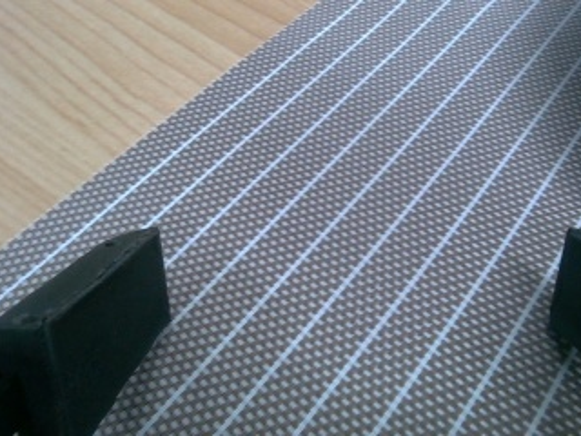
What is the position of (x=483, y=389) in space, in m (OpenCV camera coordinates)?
(0.043, 0.038, 0.085)

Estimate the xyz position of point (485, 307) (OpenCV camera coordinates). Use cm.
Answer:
(4.8, 2.2, 9.3)

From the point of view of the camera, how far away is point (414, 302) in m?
0.095

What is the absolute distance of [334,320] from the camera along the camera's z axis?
0.311ft

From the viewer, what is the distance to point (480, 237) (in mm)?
101

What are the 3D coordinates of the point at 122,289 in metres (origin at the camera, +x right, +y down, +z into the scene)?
(-0.029, 0.012, 0.071)

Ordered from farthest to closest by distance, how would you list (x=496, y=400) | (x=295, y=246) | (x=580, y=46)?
1. (x=580, y=46)
2. (x=295, y=246)
3. (x=496, y=400)

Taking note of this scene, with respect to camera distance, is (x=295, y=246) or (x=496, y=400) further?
(x=295, y=246)

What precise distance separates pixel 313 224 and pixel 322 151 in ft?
0.079

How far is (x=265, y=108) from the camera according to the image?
0.127m

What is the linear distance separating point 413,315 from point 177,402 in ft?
0.189

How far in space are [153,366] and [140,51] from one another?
10.7 centimetres

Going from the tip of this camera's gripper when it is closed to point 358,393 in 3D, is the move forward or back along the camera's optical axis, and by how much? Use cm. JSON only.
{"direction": "back", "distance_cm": 2.4}

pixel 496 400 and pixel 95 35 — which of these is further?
pixel 95 35

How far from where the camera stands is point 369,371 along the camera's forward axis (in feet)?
0.291

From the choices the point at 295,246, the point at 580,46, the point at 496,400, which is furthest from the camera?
the point at 580,46

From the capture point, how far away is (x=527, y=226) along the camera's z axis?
0.332ft

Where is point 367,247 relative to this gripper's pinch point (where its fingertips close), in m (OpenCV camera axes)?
(0.002, 0.001, -0.009)

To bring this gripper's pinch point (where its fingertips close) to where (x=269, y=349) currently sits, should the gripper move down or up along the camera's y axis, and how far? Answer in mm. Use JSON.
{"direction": "down", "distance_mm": 24}

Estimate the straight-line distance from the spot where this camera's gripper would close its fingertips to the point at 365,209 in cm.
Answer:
1.0

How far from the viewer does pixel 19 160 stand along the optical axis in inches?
4.93

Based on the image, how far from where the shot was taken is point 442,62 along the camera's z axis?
0.130 metres

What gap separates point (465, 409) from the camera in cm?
8.3

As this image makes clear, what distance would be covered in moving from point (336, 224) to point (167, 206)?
4.7cm

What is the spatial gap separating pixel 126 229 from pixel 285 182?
0.149ft

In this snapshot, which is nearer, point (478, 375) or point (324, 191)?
point (478, 375)

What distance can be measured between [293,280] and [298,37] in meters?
0.090
